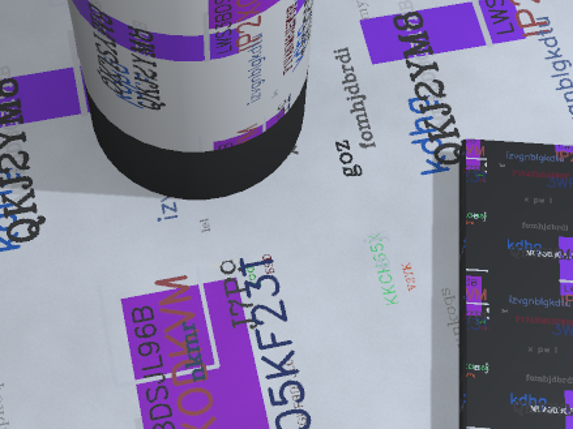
Query: how far is the spot at pixel (420,108) from the spot at pixel (95,393) in real life
No need to be exact.
Result: about 0.18 m
Query: Taking 0.4 m as the threshold, is the spot at pixel (406,197) beyond it from the camera?
Result: yes
Query: Estimate the real-world distance between the spot at pixel (85,81) and the spot at pixel (406,197). No need to be exact.
Result: about 0.14 m
Query: camera to the spot at pixel (95,393) distance pls
No need to be exact.
Result: about 0.49 m
Query: camera to the spot at pixel (499,125) distance pls
No need to be exact.
Result: about 0.54 m
Query: Along the viewing direction, how far away is the spot at pixel (319,103)? No need to be exact.
Result: about 0.54 m
Query: Between the spot at pixel (129,158) and the spot at pixel (499,125), what's the distance? No need to be exact.
Result: about 0.15 m
